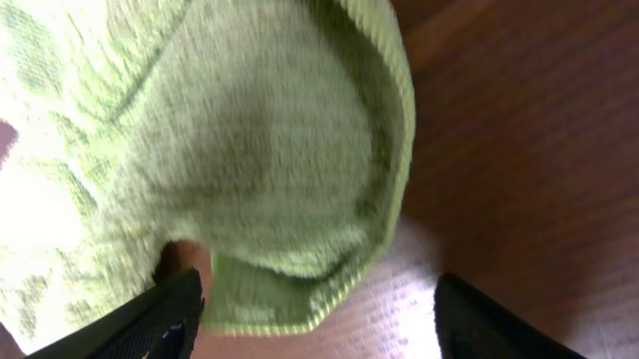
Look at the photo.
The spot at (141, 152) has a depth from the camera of 4.3 inches.
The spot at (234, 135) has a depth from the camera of 3.7 inches.
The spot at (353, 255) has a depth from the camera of 3.8 inches.
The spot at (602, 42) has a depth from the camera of 2.9 inches.
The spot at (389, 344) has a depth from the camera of 4.2 inches.
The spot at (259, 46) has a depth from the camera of 3.5 inches.
